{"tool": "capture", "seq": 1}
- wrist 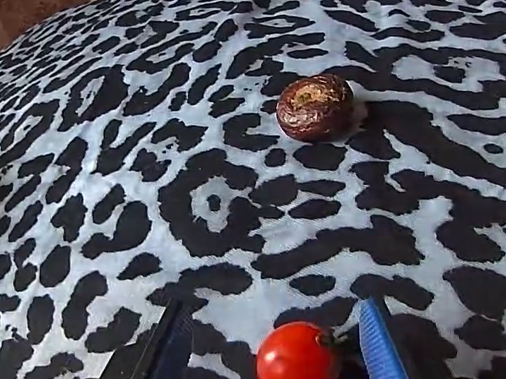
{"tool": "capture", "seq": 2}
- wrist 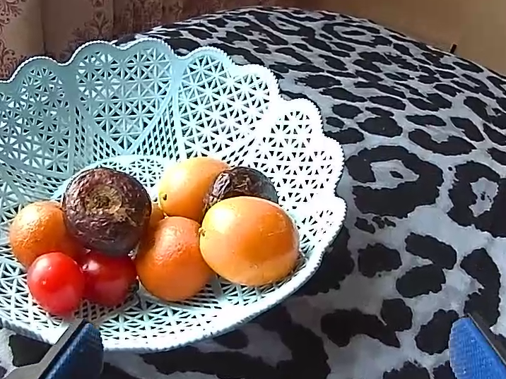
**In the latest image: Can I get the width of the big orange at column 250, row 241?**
I'd put it at 4.2 centimetres.

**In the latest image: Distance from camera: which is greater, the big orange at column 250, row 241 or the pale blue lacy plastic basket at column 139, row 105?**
Probably the pale blue lacy plastic basket.

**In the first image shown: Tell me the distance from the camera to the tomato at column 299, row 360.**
Maybe 13.1 centimetres.

